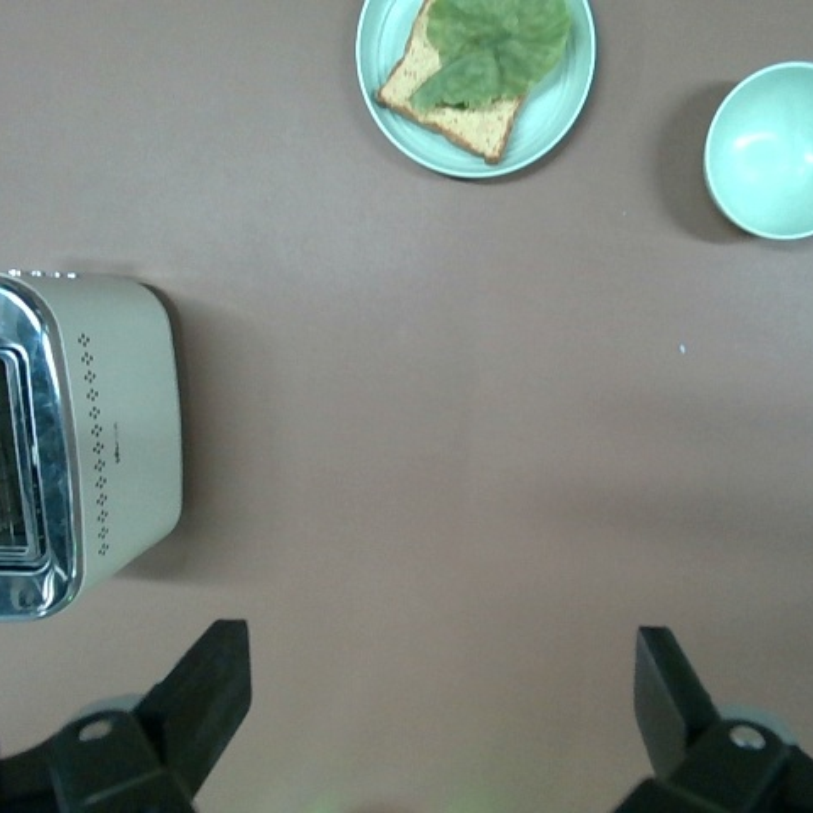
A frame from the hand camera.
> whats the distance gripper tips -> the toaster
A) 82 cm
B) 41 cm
B) 41 cm
